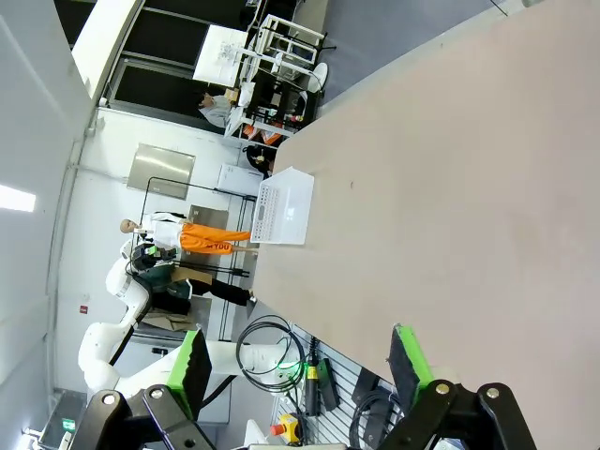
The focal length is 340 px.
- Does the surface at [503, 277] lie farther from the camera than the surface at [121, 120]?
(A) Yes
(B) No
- B
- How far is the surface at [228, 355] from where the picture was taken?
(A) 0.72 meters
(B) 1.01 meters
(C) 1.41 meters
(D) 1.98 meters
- B
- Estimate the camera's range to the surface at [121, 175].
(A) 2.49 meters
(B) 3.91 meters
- B
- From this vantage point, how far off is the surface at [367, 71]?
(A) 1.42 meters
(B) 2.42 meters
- B
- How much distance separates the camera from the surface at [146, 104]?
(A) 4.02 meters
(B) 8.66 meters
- A
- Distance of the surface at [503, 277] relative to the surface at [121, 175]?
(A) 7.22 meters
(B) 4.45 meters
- B
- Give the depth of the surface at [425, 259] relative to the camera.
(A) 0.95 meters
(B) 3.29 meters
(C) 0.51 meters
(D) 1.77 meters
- C
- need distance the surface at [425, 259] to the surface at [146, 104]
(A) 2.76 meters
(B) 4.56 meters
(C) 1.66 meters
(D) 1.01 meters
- B
